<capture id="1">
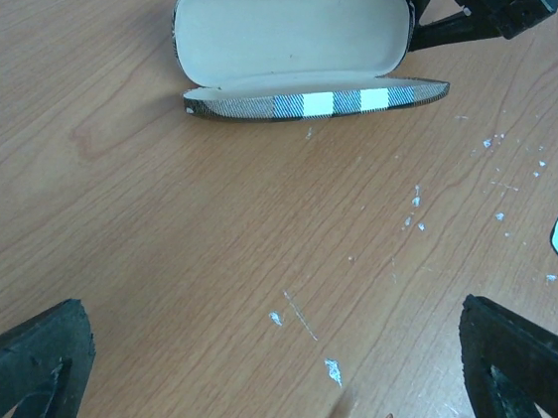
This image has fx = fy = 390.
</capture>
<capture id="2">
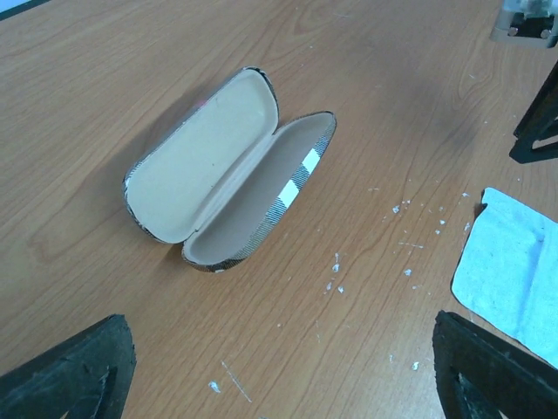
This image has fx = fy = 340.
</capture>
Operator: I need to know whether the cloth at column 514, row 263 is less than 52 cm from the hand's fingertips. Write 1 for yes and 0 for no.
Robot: 1
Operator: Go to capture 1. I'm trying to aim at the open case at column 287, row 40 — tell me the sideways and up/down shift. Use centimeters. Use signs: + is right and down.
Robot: [+0.9, -4.9]
